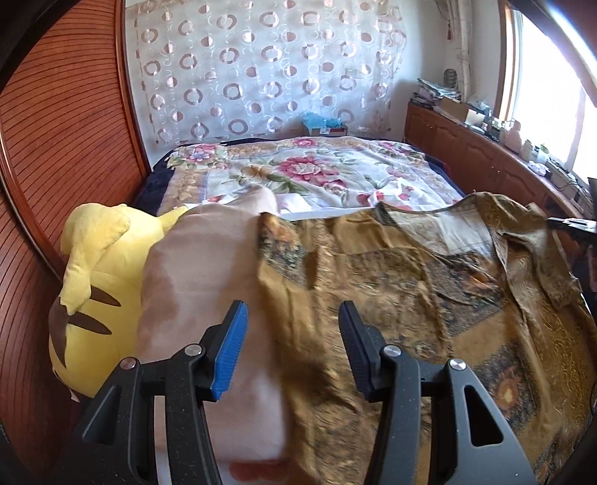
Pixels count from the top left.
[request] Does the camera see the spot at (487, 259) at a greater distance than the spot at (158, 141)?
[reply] no
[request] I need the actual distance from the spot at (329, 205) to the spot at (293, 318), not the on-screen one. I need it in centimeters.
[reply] around 65.7 cm
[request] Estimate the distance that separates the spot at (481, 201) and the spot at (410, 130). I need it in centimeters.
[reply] around 192.9 cm
